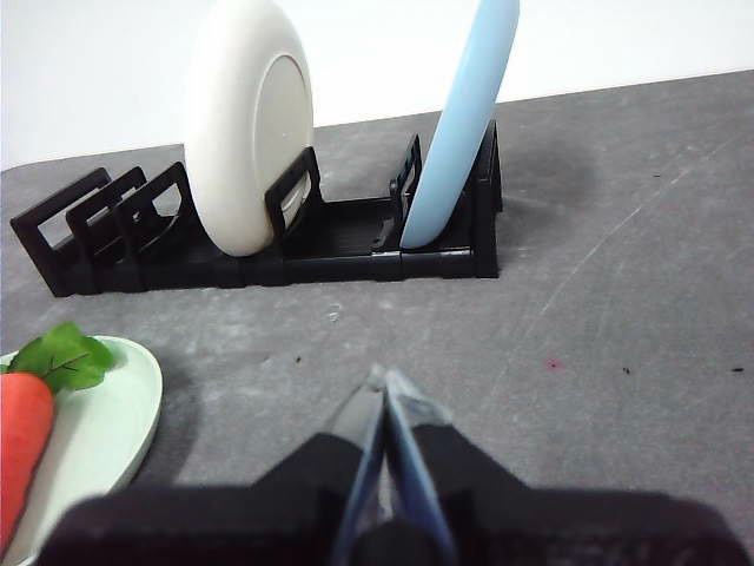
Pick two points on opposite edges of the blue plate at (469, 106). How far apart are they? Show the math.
Real size ≈ 2.7 cm
Opposite edges: (440, 117), (484, 132)
Size in the image = √((484 - 440)² + (132 - 117)²) = 46 px
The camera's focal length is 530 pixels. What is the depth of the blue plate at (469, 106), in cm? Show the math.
Depth = focal length · real size / size in the image = 530 · 2.7 / 46 = 31.1 cm
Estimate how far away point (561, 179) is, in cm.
49.0
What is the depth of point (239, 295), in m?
0.427
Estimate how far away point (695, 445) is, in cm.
24.0
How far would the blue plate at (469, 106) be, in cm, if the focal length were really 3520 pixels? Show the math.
Depth = focal length · real size / size in the image = 3520 · 2.7 / 46 = 206.6 cm
